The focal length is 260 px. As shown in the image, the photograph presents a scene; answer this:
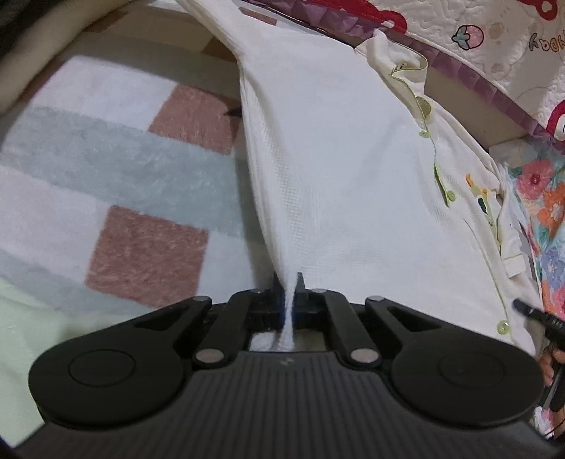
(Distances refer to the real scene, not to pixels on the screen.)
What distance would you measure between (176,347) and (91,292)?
9.0 cm

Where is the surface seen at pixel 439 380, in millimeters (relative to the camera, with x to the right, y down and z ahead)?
(36, 38, 47)

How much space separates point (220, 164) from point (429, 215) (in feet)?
0.710

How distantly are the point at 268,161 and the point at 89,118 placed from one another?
5.70 inches

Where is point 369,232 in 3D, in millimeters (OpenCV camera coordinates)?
(65, 10, 209)

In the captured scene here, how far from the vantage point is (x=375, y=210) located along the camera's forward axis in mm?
224

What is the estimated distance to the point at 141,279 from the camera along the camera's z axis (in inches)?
5.00

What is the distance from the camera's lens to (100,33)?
7.24 inches

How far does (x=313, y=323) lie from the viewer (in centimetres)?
9.8

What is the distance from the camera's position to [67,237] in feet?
0.373

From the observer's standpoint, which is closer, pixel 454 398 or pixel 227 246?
pixel 454 398

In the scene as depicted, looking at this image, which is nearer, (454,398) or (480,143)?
(454,398)

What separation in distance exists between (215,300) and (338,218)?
0.355ft

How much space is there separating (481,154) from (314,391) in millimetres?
588

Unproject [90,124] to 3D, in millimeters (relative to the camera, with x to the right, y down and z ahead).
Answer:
(-147, -71, 147)

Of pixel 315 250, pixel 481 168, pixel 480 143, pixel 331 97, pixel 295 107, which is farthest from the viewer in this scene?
pixel 480 143

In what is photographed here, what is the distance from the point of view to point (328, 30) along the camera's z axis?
0.403 meters

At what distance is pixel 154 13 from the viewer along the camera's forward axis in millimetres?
234

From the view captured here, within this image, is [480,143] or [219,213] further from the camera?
[480,143]

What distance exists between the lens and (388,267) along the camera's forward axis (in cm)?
20.3

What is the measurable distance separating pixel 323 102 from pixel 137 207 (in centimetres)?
19.8

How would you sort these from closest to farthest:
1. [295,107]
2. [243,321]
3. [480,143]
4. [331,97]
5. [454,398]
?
1. [454,398]
2. [243,321]
3. [295,107]
4. [331,97]
5. [480,143]

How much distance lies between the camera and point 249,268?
157 millimetres
